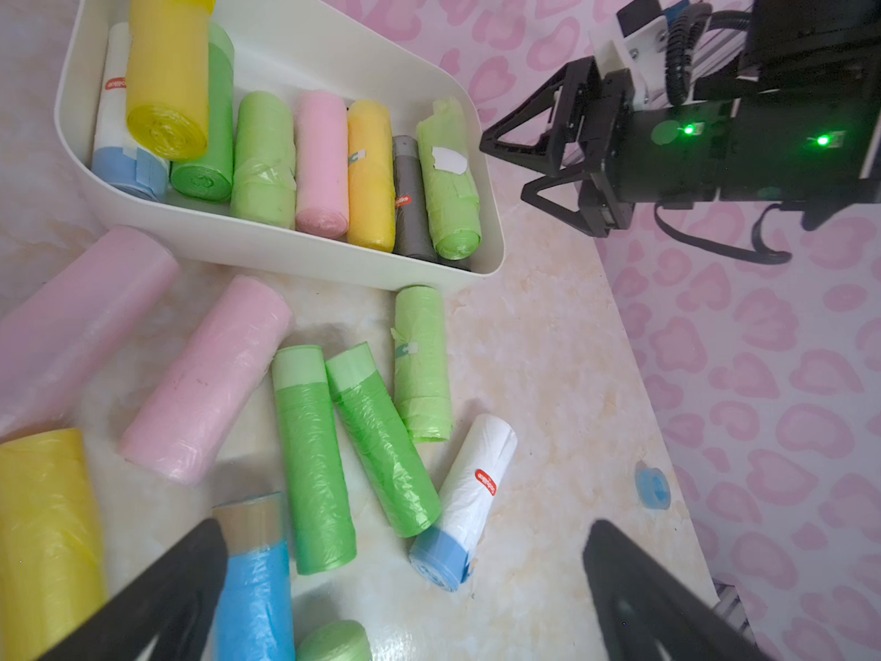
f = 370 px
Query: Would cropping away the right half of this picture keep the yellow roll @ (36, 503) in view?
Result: yes
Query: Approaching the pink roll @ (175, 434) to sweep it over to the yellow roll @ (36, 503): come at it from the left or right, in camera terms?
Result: right
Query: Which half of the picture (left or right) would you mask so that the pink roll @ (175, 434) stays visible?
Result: right
